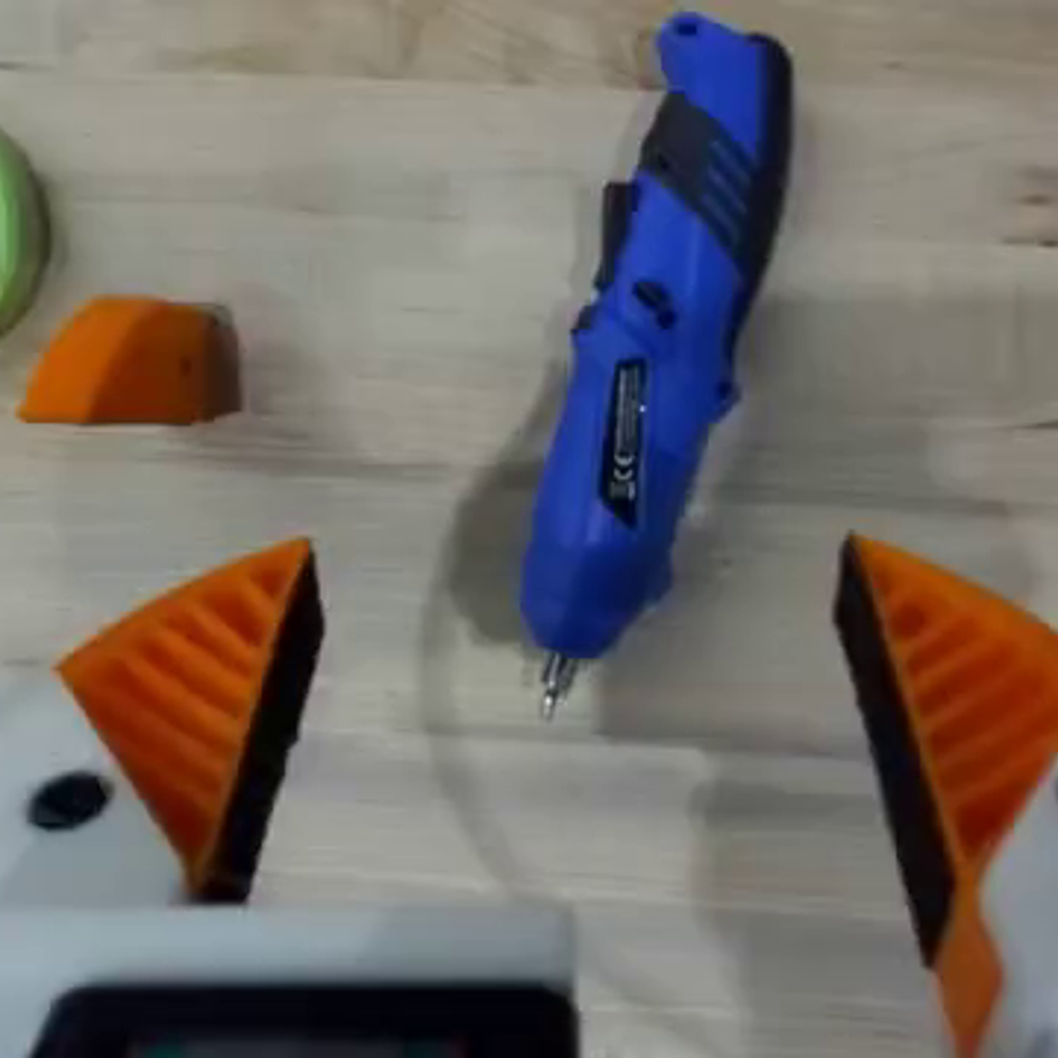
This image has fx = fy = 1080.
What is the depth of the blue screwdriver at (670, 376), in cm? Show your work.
Physical size: about 5.3 cm
Endpoints: (573, 355), (737, 392)
Size in the image = sqrt((737 - 573)^2 + (392 - 355)^2) = 168 px
Distance from the camera = focal length * physical size / size in the image = 1080 * 5.3 / 168 = 34.1 cm
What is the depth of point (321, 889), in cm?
39.0
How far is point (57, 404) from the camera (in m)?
0.291
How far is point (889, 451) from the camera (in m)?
0.365
